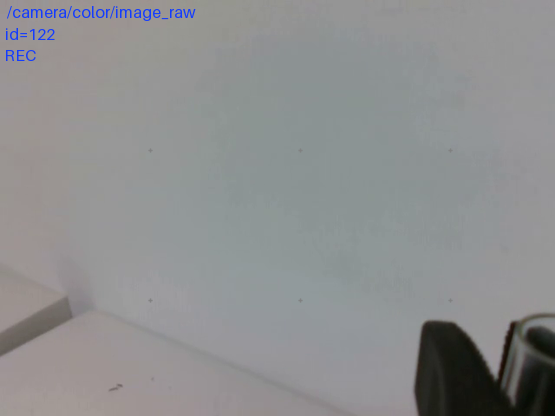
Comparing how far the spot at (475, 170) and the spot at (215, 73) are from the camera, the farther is the spot at (215, 73).
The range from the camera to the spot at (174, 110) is 0.38 m.
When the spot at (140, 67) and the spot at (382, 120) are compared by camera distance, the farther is the spot at (140, 67).
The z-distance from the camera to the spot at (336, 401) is 0.39 m.
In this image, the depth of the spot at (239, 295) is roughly 0.41 m.
